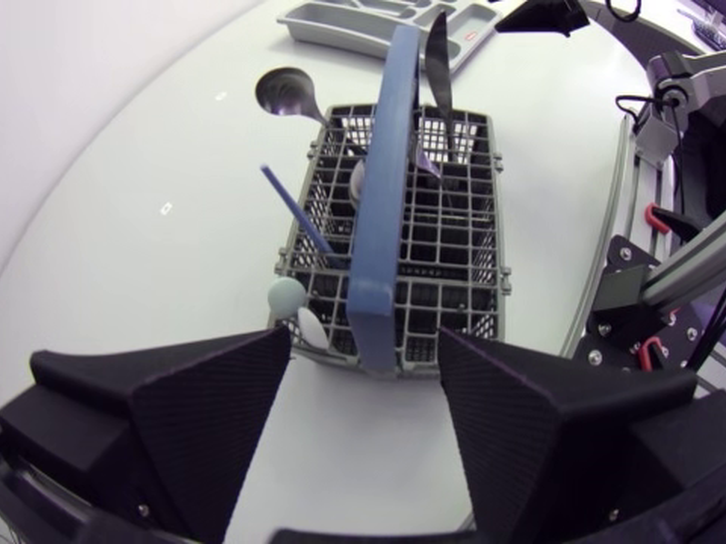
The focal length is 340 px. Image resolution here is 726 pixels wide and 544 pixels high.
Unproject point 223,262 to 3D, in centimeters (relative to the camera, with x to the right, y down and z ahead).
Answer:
(-16.2, -0.9, 37.4)

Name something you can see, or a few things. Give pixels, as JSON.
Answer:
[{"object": "basket", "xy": [430, 259]}]

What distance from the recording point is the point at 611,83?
444mm

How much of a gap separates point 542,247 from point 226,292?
354 mm

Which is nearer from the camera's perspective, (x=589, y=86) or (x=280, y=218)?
(x=280, y=218)

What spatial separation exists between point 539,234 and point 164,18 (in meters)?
0.838

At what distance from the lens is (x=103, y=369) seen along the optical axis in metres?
0.044

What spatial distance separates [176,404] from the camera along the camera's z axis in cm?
5.0

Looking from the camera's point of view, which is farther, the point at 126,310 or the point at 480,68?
the point at 480,68

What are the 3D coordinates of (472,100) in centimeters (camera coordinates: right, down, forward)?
(16.0, -25.0, 43.9)

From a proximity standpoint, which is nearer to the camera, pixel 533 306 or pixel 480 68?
pixel 533 306

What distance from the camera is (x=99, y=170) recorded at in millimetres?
479

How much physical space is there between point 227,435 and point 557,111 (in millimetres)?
556

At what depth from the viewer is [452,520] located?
0.250 meters

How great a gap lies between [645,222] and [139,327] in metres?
0.614

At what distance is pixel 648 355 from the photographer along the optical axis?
229 millimetres

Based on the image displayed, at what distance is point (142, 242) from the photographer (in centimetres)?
40.0

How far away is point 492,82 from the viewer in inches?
17.85
